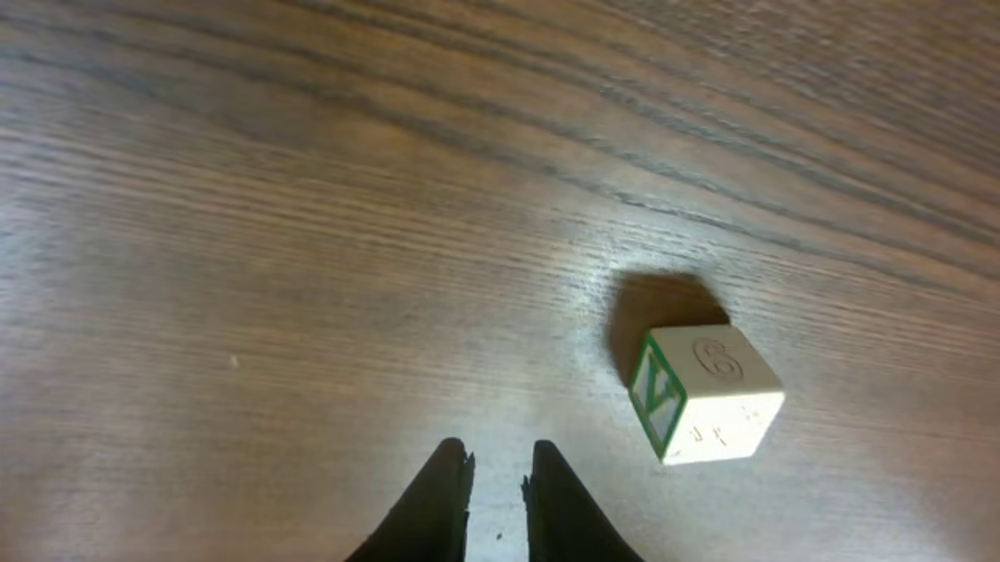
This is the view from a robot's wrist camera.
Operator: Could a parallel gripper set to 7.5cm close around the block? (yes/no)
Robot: yes
